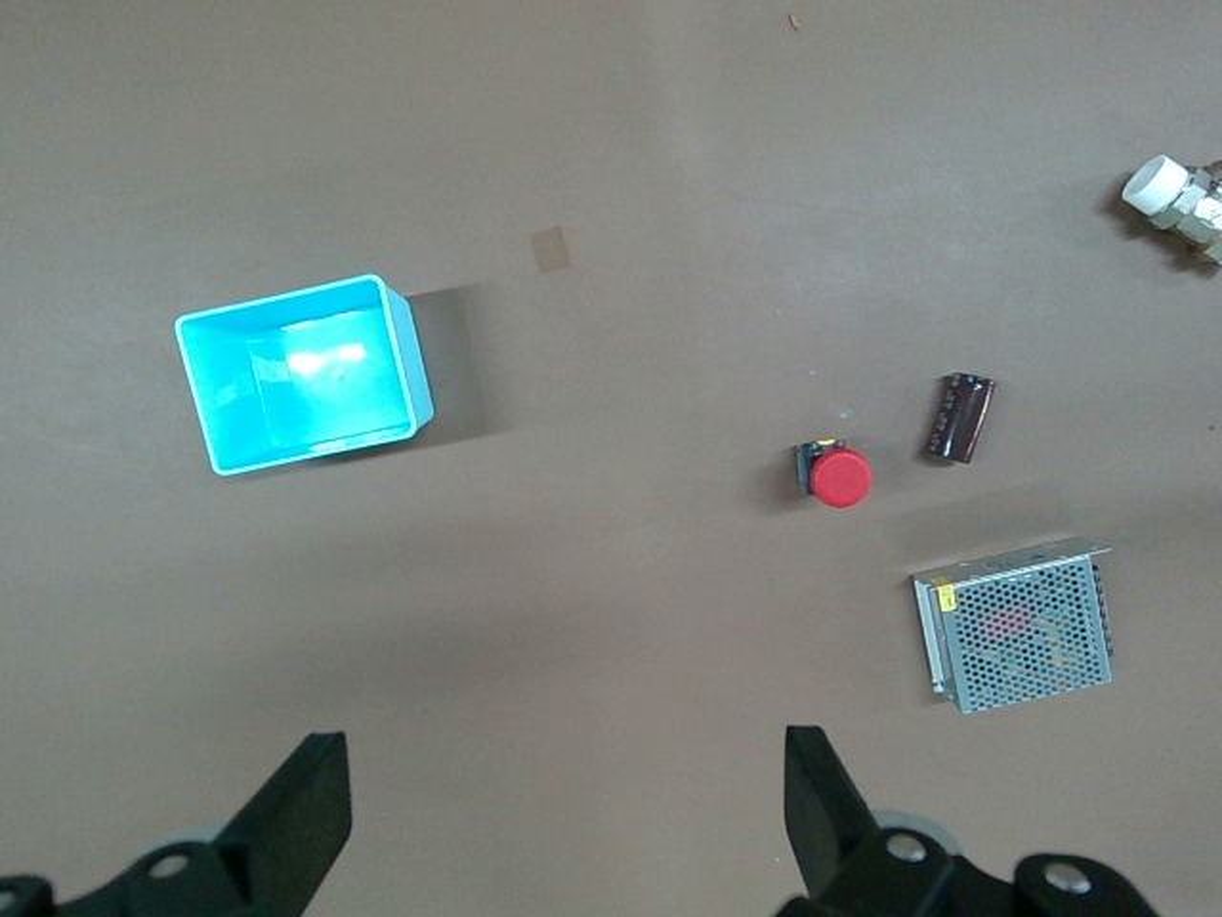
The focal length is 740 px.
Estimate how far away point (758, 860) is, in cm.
59.9
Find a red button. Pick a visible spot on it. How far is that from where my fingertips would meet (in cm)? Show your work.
Where the fingertips would meet: at (570, 746), depth ≈ 16.4 cm
Red button: at (842, 476), depth ≈ 47.9 cm
Forward = object depth - fingertip depth = 47.9 - 16.4 = 31.5 cm
Right of the fingertips ≈ 15.7 cm
Down from the fingertips ≈ -5.6 cm
Distance = sqrt(forward^2 + right^2 + down^2) = sqrt(31.5^2 + 15.7^2 + (-5.6)^2) = 35.6 cm
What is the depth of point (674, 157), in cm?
53.0
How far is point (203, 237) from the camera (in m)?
0.548
